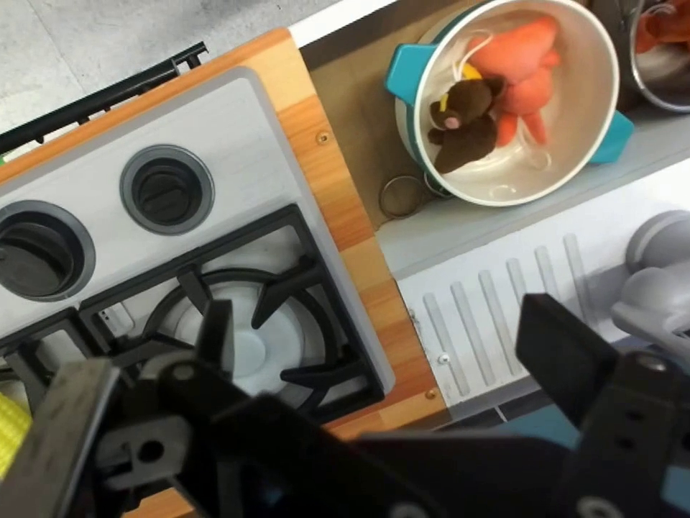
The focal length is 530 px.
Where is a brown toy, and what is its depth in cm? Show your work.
Location: (462, 132)
Edges: (462, 165), (468, 79)
Size in the image = sqrt((468 - 462)**2 + (165 - 79)**2) = 86 px
Real size ~ 5.4 cm
Depth = focal length * real size / size in the image = 530 * 5.4 / 86 = 33.3 cm
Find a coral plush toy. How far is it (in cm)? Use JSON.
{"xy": [517, 58], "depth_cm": 32.6}
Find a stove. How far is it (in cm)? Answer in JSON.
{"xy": [66, 270], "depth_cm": 28.4}
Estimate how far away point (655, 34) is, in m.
0.354
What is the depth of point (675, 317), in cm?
29.2
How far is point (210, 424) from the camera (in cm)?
9.4
